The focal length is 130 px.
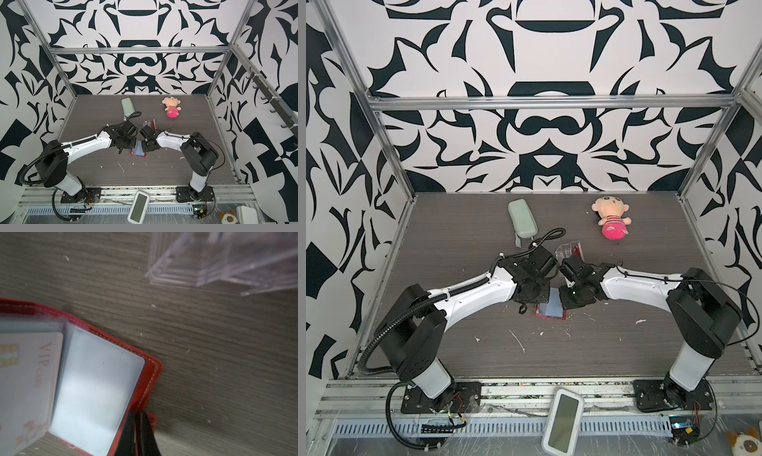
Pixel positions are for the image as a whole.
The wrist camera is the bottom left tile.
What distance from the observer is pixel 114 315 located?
0.282 feet

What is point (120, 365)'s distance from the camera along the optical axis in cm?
9.1

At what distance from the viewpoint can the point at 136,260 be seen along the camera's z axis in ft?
0.258

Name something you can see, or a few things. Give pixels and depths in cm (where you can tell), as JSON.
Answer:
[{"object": "flat sleeve", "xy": [98, 387], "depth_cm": 9.5}, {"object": "pale credit card", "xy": [11, 387]}]

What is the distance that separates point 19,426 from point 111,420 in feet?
0.206

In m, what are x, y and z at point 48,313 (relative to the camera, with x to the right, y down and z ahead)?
(-0.077, -0.021, 0.089)

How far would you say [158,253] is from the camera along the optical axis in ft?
0.252

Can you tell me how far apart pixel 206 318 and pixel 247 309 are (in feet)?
0.075

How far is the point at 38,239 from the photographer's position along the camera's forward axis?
3.22 inches

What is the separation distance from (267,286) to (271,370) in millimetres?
46

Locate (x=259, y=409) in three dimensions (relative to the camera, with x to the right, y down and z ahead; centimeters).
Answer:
(7.2, 4.0, 8.8)

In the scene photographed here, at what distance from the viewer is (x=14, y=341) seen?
0.207ft

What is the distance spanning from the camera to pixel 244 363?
0.084 m

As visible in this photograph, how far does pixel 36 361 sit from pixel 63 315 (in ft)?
0.113

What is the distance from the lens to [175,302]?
8.1cm
